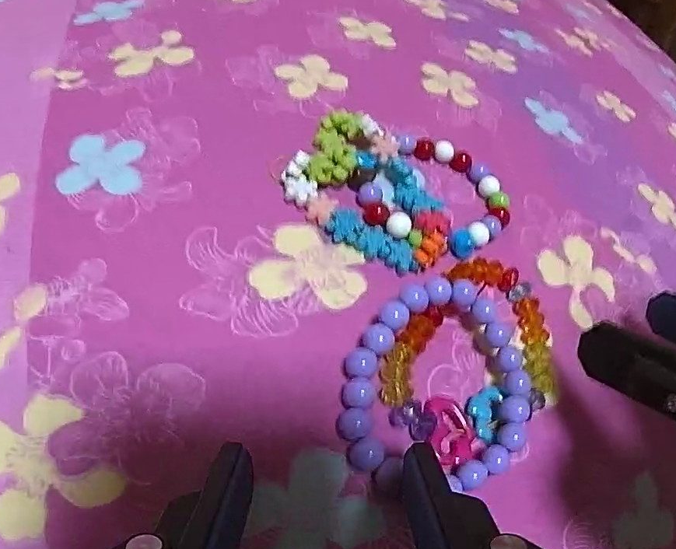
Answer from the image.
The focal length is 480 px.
Operator: Depth of the surface at (525, 228) minus depth of the surface at (33, 490) (mm)? Tell me briefly.
Robot: Looks like 100 mm.
Operator: Depth of the surface at (341, 186) minus depth of the surface at (169, 407) (mm)? Tell me briefly.
Robot: Looks like 60 mm.
Operator: Depth of the surface at (169, 82) minus depth of the surface at (35, 462) (mm)? Tell me briefly.
Robot: Looks like 101 mm.
Operator: distance from camera to the surface at (198, 67) (mm)? Tell me briefly.
Robot: The depth is 220 mm.
Operator: I'd like to know the distance between the surface at (169, 82) and the surface at (35, 462). Answer in mm. Tell me briefly.
Robot: It's about 177 mm.
Operator: what's the real distance the surface at (169, 407) to the surface at (198, 67)
Answer in mm. Tell me briefly.
Robot: About 173 mm, straight-line.
